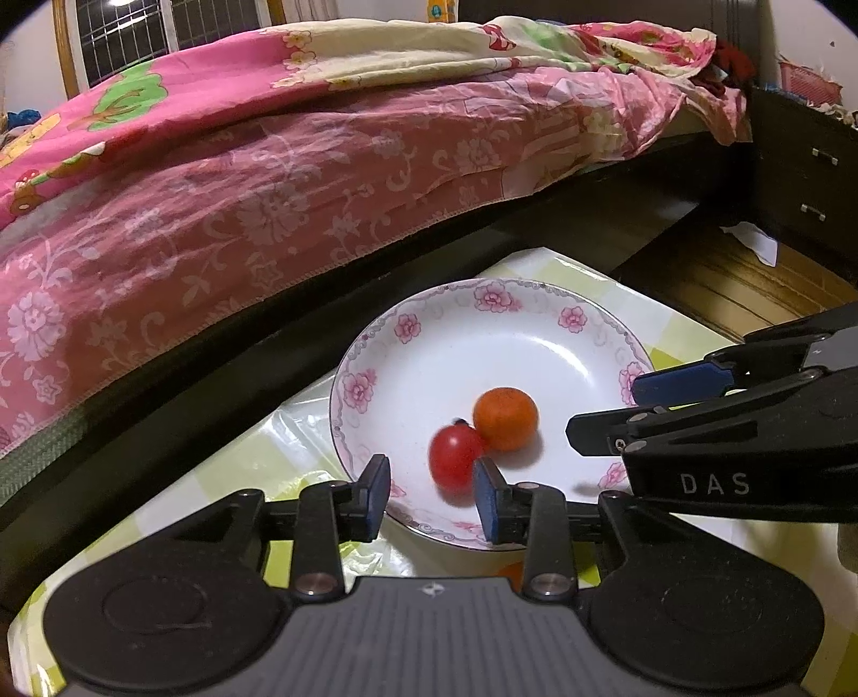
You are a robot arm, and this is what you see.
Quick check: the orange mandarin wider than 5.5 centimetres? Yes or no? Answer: No.
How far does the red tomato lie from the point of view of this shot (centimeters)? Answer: 18.6 centimetres.
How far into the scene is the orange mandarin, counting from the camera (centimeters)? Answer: 19.8 centimetres.
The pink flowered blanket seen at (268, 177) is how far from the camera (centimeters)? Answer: 20.1 centimetres.
